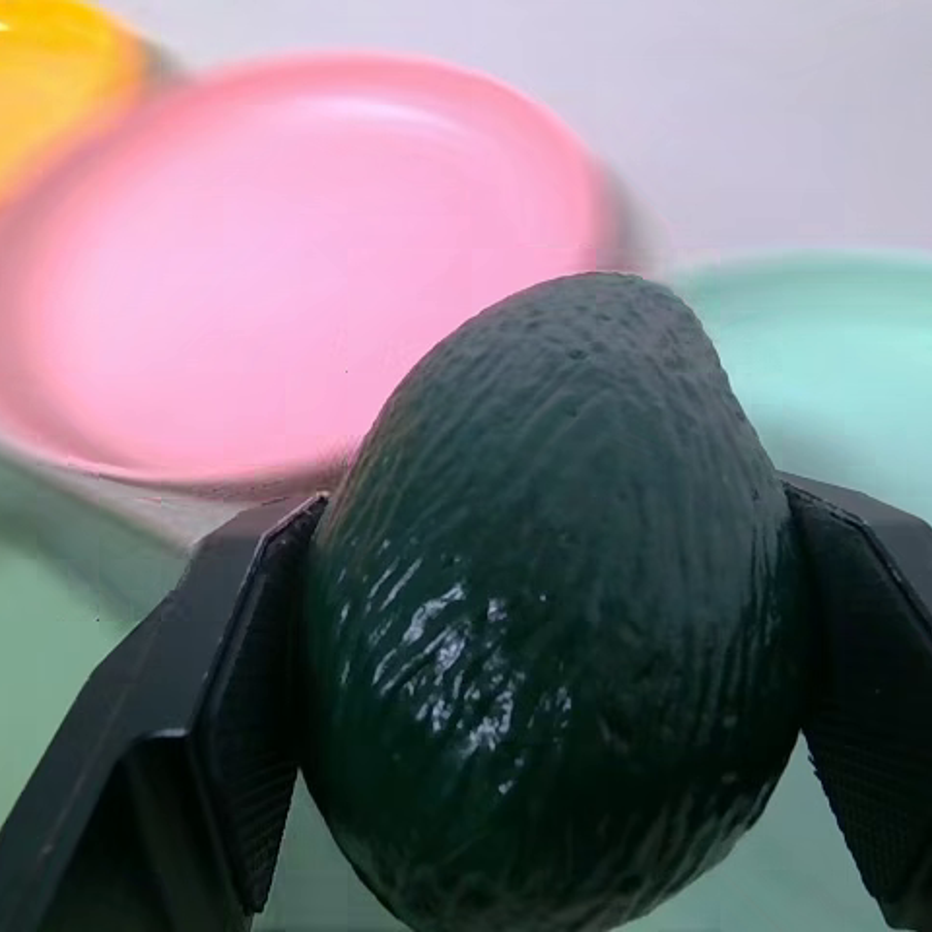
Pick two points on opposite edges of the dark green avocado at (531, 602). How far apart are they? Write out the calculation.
Physical span ≈ 5.0 cm
Endpoints: (305, 602), (804, 602)
Apparent span = 804 − 305 = 499 px
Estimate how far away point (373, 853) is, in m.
0.068
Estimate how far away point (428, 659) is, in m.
0.064
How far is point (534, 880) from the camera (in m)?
0.062
